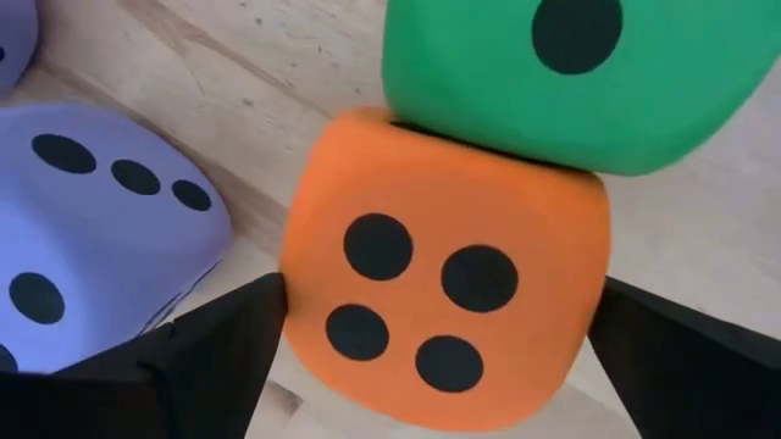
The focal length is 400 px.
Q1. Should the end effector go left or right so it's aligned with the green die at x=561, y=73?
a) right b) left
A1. a

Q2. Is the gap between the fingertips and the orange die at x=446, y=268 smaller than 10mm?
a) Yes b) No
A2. b

